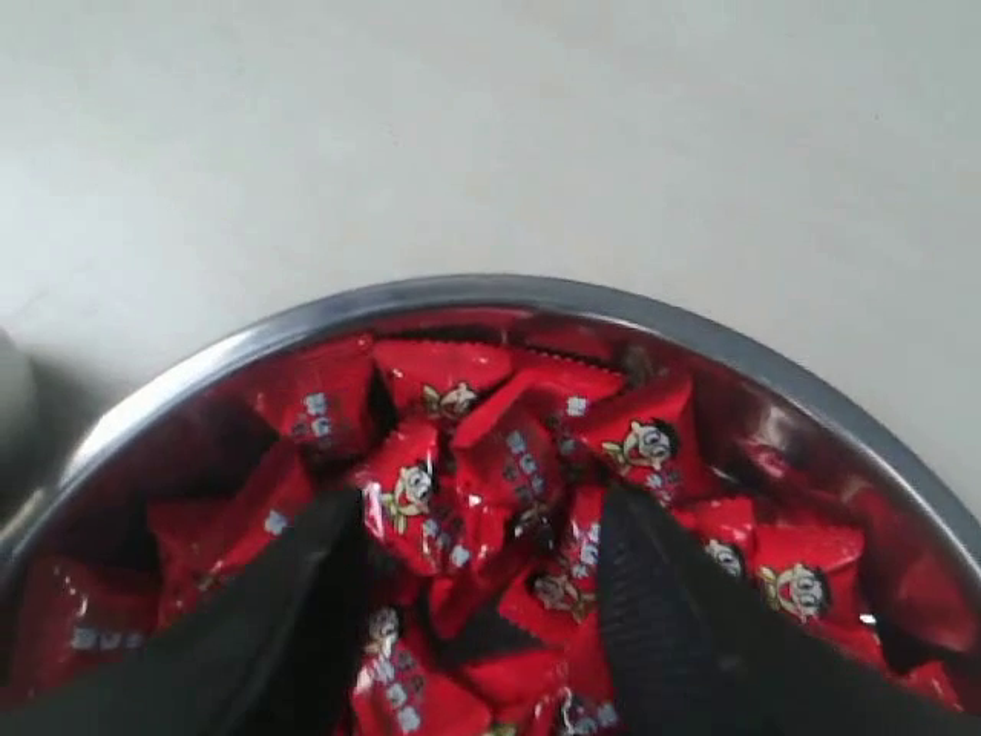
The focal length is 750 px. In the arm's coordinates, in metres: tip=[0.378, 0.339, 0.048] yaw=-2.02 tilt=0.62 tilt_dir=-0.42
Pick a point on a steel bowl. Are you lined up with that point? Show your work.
Steel bowl: at (757, 402)
Spot straight below the gripper: (485, 536)
Offset right in the picture ≈ 0.058 m
Offset up in the picture ≈ 0.028 m
Picture right, in the arm's axes = (cos(yaw), sin(yaw)) = (cos(-2.02), sin(-2.02)) = (-0.434, -0.901)
Picture up, in the arm's axes = (-sin(yaw), cos(yaw)) = (0.901, -0.434)
Move = offset right × picture right + offset up × picture up = 0.058 × (-0.434, -0.901) + 0.028 × (0.901, -0.434) = (0.000, -0.064) m
Goal = tip + move = (0.378, 0.339) + (0.000, -0.064) = (0.378, 0.275) m
Distance to move = √(0.000² + (-0.064)²) = 0.064 m
Lined up (within 0.02 m)? 0.064 ≥ 0.02, so no
